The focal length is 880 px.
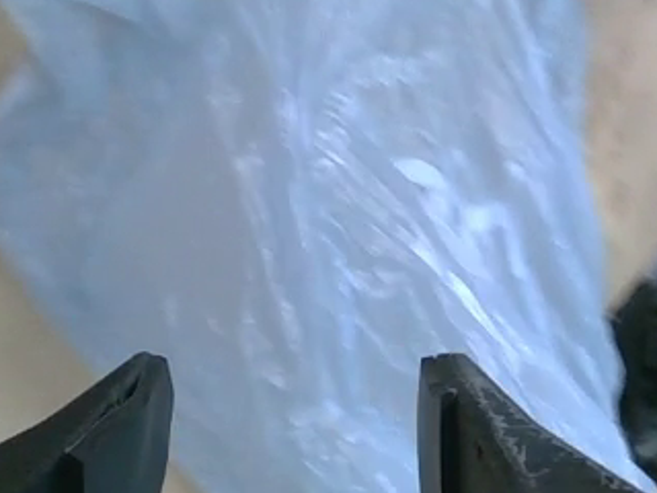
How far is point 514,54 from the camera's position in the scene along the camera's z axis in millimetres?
316

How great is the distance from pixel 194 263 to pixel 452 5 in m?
0.13

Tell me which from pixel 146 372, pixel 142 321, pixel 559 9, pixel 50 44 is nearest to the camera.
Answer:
pixel 146 372

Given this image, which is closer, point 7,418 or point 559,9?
point 7,418

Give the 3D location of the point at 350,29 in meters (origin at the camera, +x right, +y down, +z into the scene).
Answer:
(0.006, -0.064, 0.261)

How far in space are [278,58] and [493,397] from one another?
0.478 ft

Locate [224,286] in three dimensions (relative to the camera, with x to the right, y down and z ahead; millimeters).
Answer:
(-29, 11, 247)

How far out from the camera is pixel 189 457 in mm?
278

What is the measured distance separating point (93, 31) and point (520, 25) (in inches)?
6.26

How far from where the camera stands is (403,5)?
278mm

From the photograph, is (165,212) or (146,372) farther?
(165,212)

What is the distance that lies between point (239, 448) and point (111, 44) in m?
0.12

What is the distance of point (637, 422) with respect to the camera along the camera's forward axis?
550mm

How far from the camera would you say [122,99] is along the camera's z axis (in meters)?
0.24

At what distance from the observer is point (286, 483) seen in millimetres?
269

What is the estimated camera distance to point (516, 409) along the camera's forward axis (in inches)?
4.58

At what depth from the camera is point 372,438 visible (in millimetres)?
264

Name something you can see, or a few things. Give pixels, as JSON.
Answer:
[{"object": "bag", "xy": [331, 155]}]
